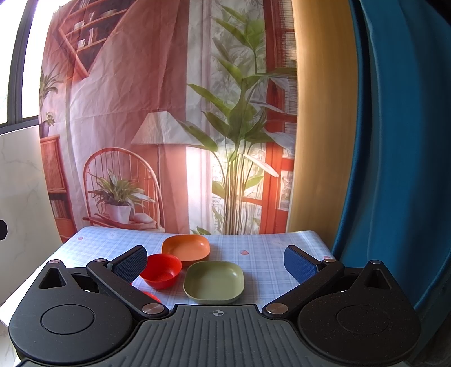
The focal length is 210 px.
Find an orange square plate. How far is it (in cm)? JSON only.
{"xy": [191, 249], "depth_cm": 66.8}
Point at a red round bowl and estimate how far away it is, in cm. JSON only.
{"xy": [163, 268], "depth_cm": 55.1}
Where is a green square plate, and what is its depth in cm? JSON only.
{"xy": [210, 282], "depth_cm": 50.9}
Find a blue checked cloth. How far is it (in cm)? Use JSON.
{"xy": [267, 279], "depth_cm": 52.7}
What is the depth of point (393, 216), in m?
0.32
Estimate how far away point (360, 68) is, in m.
0.53
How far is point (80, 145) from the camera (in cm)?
79.6
